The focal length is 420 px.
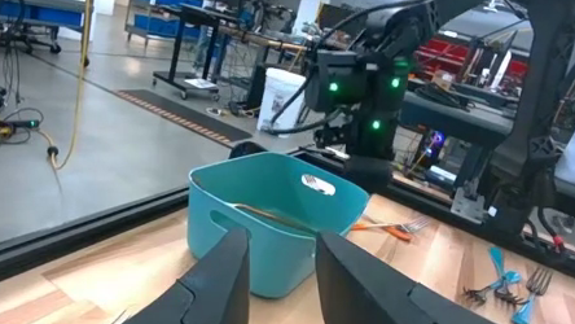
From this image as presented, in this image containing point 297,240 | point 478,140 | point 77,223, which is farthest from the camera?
point 478,140

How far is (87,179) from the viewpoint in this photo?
2406 mm

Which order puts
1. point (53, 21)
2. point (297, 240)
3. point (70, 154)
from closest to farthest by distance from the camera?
1. point (297, 240)
2. point (70, 154)
3. point (53, 21)

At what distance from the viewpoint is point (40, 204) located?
2.011 m

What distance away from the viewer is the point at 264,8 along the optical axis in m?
4.927

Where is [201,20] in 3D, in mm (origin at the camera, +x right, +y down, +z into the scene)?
(-975, -1590, 4670)

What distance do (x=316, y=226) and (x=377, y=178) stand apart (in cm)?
10.3

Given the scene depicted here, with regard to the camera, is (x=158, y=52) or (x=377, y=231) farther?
(x=158, y=52)

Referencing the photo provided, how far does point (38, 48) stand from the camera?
197.41 inches

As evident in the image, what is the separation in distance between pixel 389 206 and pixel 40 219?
5.859ft

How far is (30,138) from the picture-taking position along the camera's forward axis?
2.711m

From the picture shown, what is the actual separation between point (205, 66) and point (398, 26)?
4.864 metres

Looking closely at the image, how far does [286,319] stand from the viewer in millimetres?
369

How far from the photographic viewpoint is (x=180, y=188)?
0.527 metres

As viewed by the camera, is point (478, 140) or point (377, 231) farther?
point (478, 140)

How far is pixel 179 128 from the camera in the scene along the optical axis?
384.4 centimetres

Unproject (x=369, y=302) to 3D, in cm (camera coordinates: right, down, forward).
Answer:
(1.4, 2.4, 7.2)

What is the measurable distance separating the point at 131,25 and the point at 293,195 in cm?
551.6

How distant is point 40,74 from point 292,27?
2.975 metres

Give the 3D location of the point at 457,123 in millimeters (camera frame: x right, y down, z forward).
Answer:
(421, -95, 1094)

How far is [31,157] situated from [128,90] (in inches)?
91.30

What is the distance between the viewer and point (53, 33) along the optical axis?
16.654ft

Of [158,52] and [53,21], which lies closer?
[53,21]
